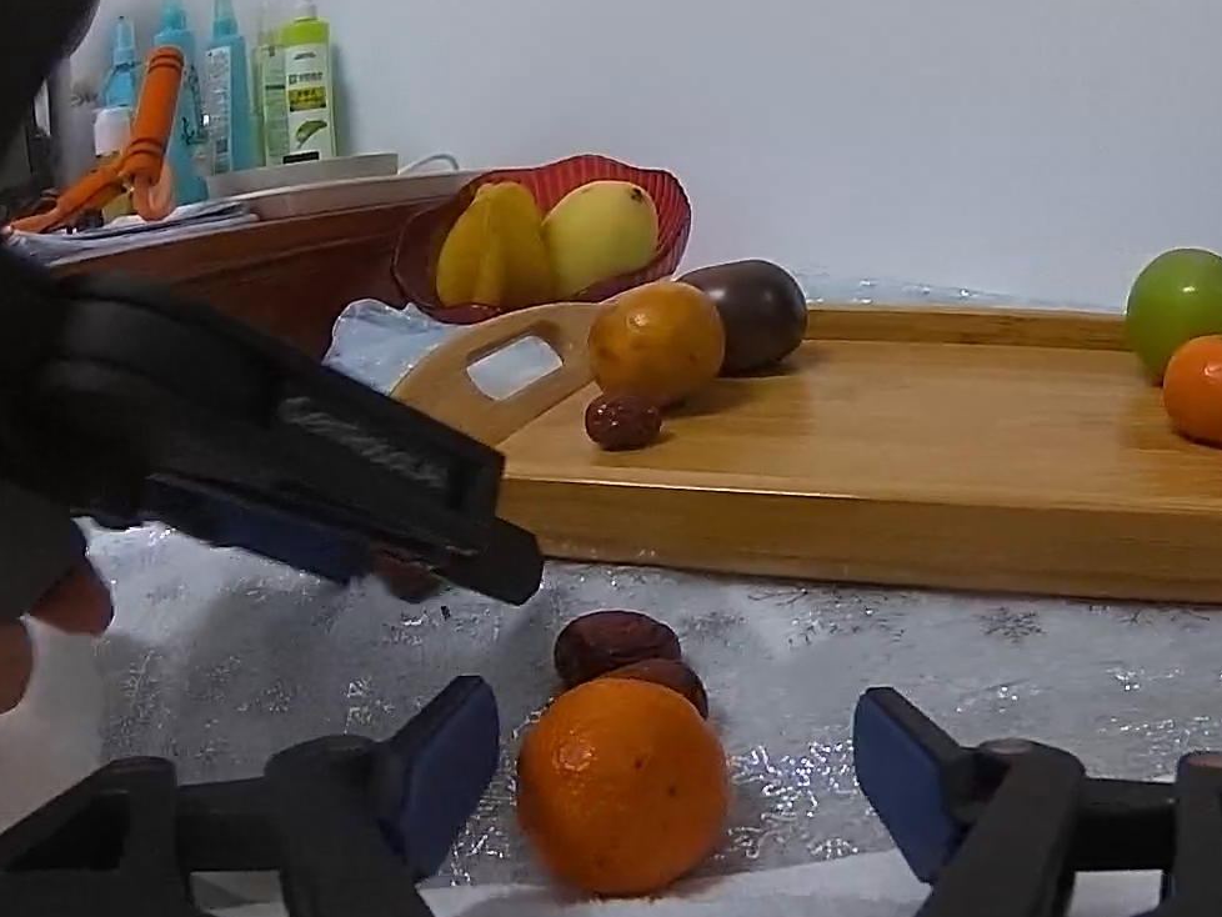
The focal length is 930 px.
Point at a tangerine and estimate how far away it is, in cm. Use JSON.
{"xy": [624, 783], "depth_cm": 12.4}
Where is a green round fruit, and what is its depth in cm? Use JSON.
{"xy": [1186, 294], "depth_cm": 33.3}
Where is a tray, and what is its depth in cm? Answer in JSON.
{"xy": [1005, 451], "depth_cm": 29.9}
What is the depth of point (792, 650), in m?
0.220
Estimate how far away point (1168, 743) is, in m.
0.169
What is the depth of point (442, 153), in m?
0.905
